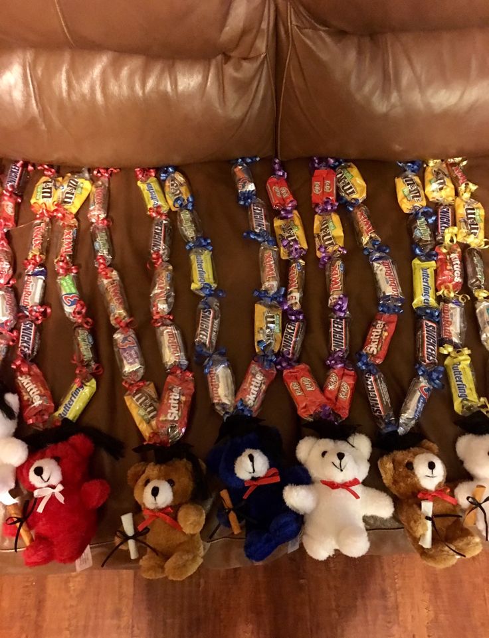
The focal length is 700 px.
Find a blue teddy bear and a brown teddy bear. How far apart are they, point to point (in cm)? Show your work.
Blue teddy bear: at (256, 483), depth: about 86.2 cm
Brown teddy bear: at (420, 486), depth: about 86.1 cm
Gap in the image plane: about 20.3 cm
Depth gap = 86.2 - 86.1 = 0.1 cm
Total distance = sqrt(gap in the image plane^2 + depth gap^2) = sqrt(20.3^2 + 0.1^2) = 20.3 cm
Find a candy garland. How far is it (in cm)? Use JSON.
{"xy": [164, 319], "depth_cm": 97.8}
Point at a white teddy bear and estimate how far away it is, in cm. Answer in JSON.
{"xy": [335, 493], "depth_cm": 87.2}
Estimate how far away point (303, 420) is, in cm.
92.9
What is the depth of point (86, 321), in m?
0.987
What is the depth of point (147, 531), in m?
0.869
